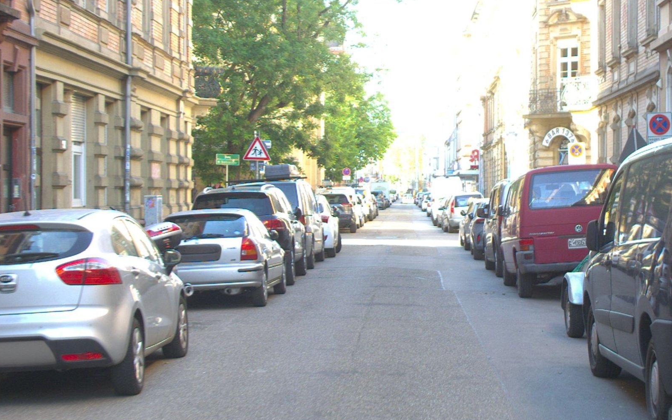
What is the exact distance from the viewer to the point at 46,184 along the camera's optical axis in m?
24.7

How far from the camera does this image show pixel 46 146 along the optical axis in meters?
24.8

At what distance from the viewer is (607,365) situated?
39.9ft

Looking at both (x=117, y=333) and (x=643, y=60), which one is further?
(x=643, y=60)

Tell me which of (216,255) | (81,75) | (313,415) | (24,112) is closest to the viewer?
(313,415)

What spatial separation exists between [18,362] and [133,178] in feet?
72.9

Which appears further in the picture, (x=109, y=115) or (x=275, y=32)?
(x=275, y=32)

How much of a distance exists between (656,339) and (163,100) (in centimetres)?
2745

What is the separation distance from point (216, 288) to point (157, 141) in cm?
1713

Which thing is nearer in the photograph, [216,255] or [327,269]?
[216,255]

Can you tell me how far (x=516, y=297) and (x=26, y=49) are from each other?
347 inches

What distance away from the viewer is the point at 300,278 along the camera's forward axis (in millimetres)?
24642

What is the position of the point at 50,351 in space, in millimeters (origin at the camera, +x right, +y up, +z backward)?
(-2082, -1025, -10579)

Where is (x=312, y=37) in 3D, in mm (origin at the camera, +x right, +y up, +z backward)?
(-930, 6884, -58227)

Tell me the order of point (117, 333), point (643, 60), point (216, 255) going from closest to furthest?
point (117, 333) < point (216, 255) < point (643, 60)

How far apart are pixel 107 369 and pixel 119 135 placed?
22083 mm

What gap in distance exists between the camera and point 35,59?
2431 centimetres

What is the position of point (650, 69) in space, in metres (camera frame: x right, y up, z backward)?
(7.53, 3.34, -34.69)

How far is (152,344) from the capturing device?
11.5m

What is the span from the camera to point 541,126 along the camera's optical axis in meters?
65.5

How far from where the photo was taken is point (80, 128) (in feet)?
93.5

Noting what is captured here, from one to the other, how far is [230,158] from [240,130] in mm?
1353

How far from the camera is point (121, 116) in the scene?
3120cm
